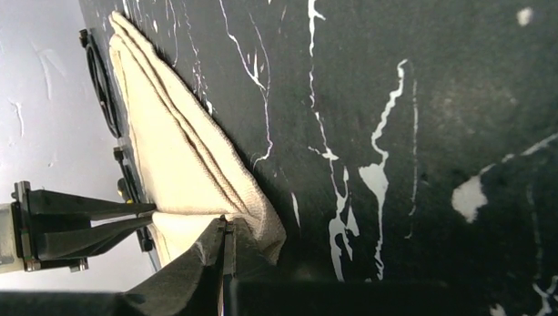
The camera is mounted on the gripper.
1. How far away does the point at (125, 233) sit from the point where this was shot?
39.6 cm
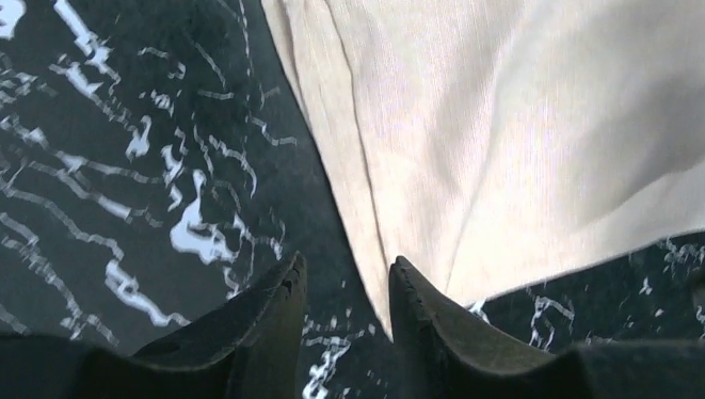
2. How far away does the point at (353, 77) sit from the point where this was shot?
24.1 cm
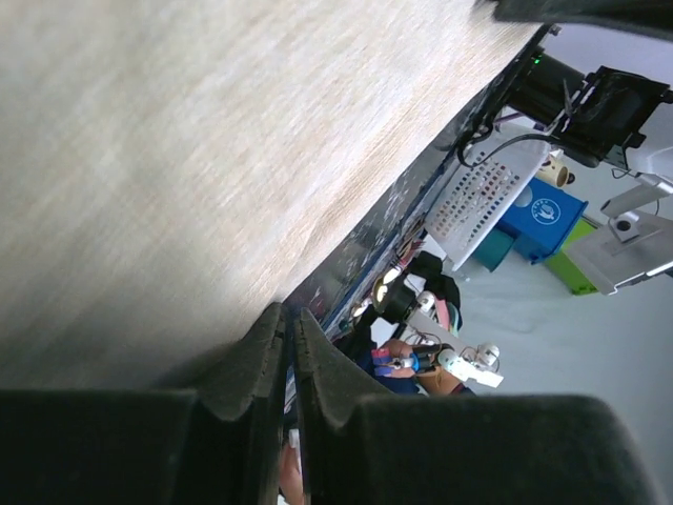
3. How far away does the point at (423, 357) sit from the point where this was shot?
109.8 cm
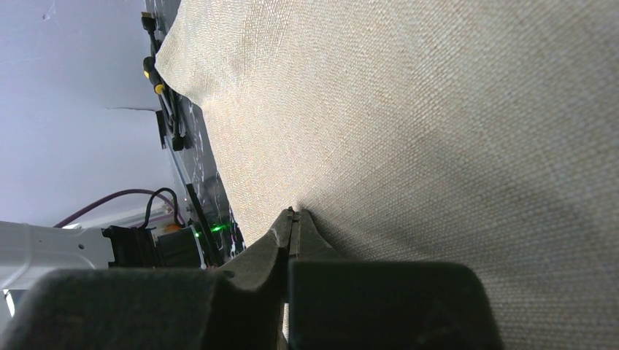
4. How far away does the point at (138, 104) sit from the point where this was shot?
56.9 cm
